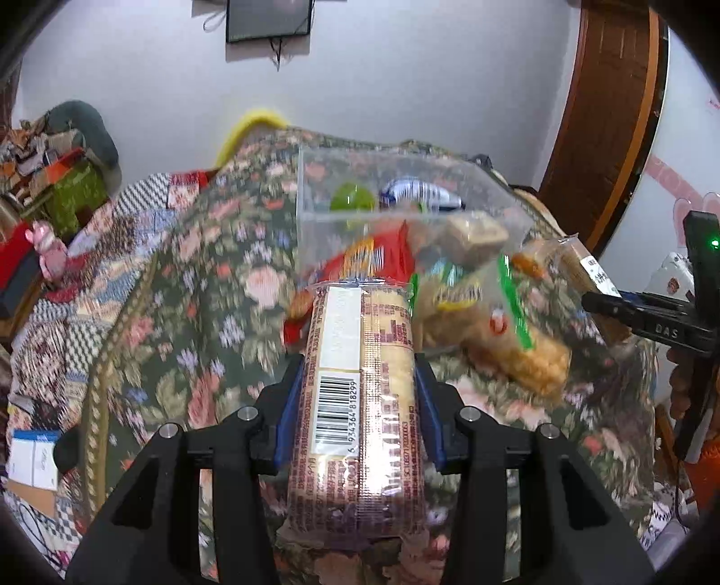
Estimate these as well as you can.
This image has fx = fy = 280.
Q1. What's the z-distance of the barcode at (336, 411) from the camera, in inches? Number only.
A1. 3.4

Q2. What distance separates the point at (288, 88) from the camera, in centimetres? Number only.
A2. 107.2

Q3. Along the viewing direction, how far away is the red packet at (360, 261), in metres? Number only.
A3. 0.202

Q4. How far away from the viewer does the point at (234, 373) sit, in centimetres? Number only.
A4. 18.6

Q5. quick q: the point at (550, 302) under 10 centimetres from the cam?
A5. Nope

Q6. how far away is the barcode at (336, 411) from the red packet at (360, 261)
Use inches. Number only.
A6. 5.2

